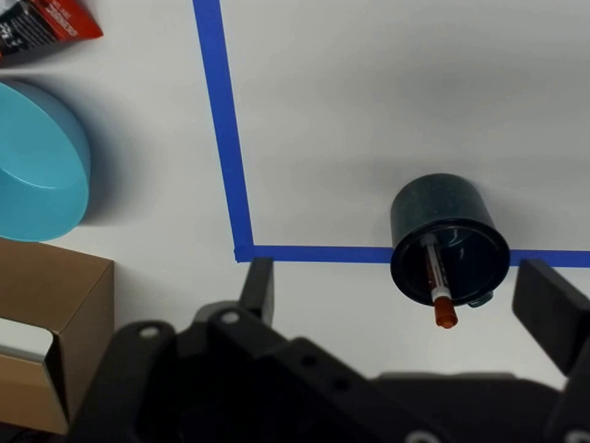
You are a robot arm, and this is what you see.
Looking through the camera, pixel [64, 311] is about 51 cm away.
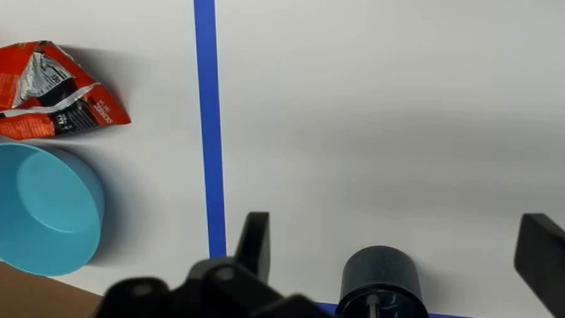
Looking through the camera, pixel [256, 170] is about 56 cm away.
